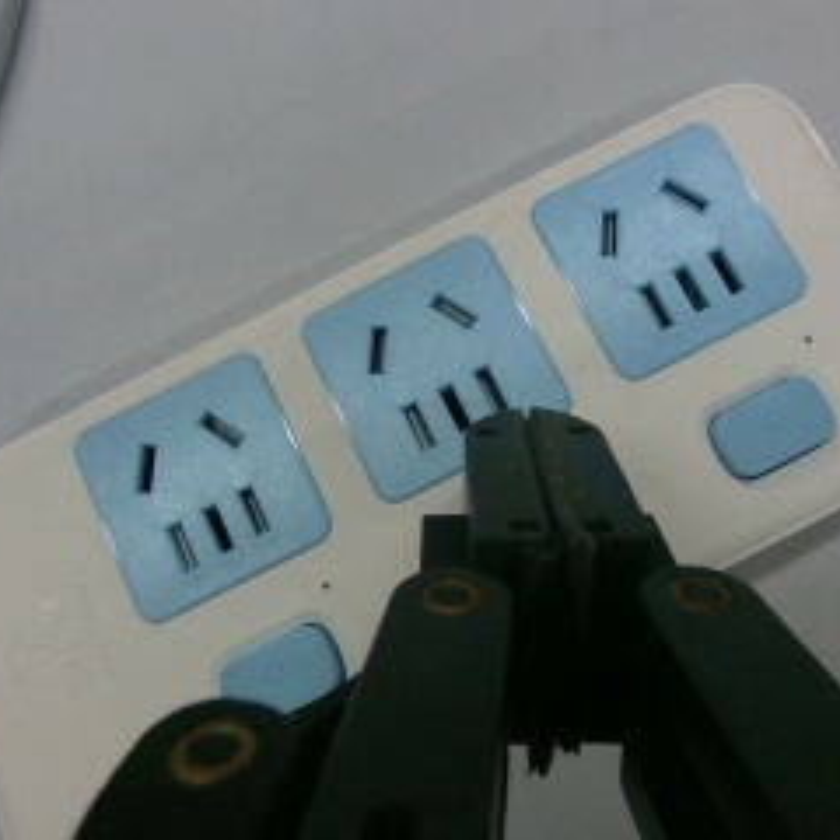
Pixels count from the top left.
**From the viewpoint of someone standing in front of the camera but facing toward the lens, on which side, left or right, does the blue switch sit relative to the power strip?**
left

**If something were placed exactly halfway between the blue switch and the power strip, would it appear to the right of the blue switch?**
no

